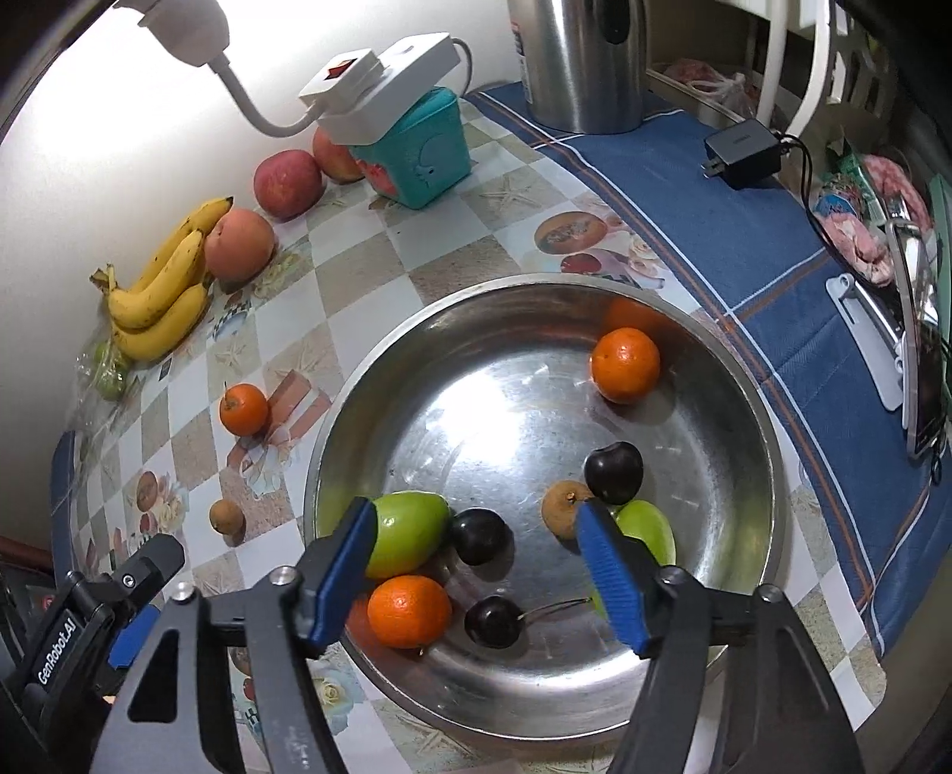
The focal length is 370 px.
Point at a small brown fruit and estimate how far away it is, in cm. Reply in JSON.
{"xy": [559, 503], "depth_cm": 15.1}
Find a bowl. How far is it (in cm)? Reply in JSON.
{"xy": [767, 477], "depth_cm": 12.4}
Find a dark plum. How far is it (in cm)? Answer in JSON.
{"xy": [614, 474], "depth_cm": 15.0}
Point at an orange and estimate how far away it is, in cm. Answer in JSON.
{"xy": [409, 612], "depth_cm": 13.7}
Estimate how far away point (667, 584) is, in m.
0.07
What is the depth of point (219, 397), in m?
0.25
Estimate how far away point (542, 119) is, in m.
0.27
